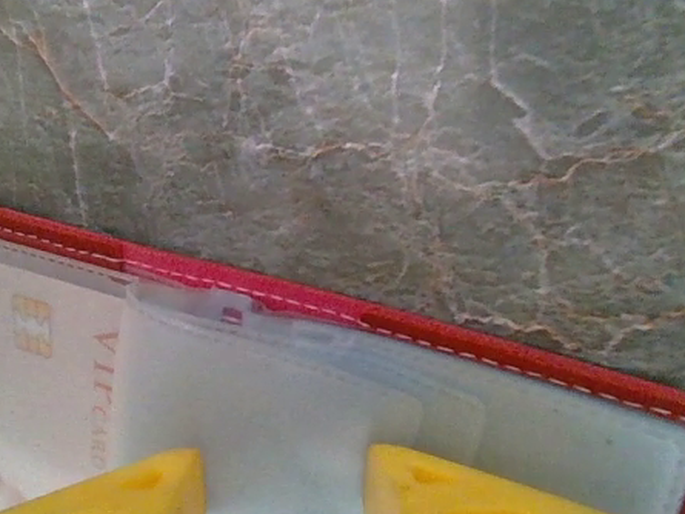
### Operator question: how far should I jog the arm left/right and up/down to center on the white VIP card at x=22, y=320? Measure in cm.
4.9cm to the left, 1.0cm up

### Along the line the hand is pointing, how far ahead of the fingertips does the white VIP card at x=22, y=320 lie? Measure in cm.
2.7cm

